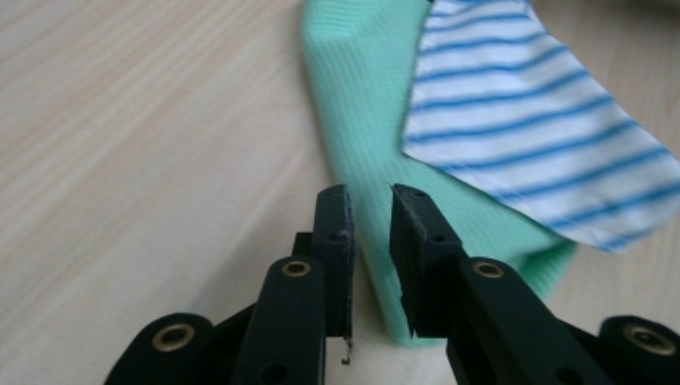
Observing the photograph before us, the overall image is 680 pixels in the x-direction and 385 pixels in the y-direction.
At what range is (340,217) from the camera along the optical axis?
0.086m

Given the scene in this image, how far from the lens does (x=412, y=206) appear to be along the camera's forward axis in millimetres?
90

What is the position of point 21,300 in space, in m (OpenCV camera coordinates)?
(-0.106, 0.036, 0.115)

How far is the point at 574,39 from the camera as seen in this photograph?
0.208 m

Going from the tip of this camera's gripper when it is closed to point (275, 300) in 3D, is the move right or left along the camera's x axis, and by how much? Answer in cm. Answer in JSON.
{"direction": "left", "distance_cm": 2.1}

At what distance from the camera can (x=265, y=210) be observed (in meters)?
0.139

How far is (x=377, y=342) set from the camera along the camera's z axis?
0.128 meters

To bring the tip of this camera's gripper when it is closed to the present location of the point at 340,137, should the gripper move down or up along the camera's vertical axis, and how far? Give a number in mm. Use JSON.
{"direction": "up", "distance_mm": 31}

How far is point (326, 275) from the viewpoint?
0.076 m

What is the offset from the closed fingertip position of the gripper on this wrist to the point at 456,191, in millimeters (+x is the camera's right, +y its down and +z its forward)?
(37, -8, 26)

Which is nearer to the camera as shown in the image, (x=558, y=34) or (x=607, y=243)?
(x=607, y=243)

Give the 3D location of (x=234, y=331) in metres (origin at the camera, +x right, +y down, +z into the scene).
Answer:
(-0.019, 0.025, 0.063)

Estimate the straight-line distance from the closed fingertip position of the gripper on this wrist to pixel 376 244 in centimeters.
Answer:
1.4

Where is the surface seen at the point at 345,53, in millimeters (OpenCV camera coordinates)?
(3, -65, 163)

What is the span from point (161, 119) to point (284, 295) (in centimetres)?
11.7

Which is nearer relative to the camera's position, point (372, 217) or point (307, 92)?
point (372, 217)

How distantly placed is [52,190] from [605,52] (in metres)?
0.291

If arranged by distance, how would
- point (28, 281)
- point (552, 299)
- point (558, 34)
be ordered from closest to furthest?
point (28, 281)
point (552, 299)
point (558, 34)

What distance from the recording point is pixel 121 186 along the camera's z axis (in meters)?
0.133

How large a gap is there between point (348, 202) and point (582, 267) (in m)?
0.123

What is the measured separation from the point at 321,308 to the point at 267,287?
1.2cm

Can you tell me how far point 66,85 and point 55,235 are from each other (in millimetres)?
65

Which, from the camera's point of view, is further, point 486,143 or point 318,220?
point 486,143

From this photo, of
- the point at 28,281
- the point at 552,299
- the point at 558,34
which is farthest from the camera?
the point at 558,34

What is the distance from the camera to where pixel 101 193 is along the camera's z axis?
131 millimetres

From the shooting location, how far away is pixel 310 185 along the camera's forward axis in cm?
14.6

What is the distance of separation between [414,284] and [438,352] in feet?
0.213
